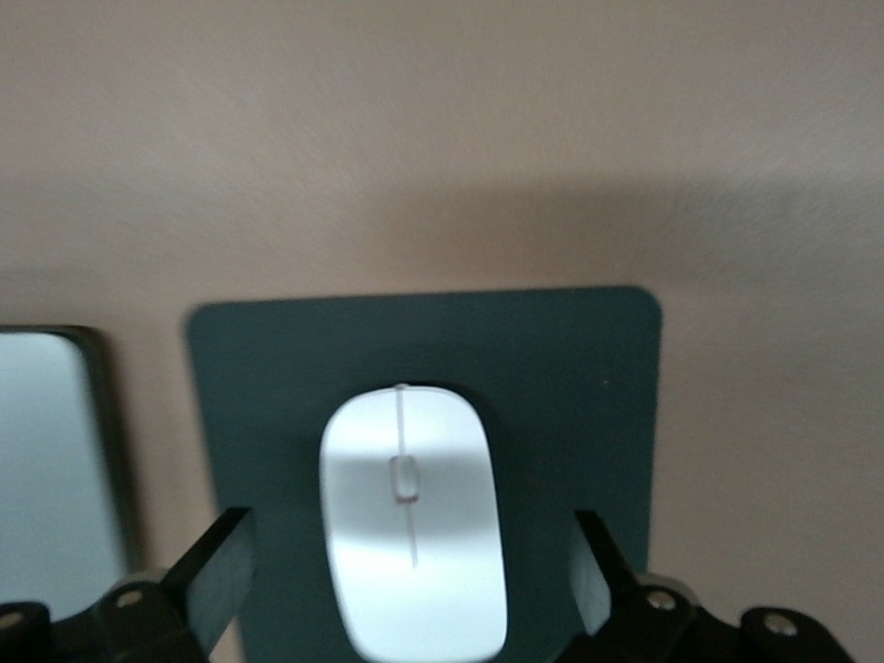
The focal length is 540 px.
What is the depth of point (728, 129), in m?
0.165
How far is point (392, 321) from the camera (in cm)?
18.1
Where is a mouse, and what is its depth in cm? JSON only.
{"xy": [406, 475], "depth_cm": 17.2}
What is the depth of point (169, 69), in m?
0.165
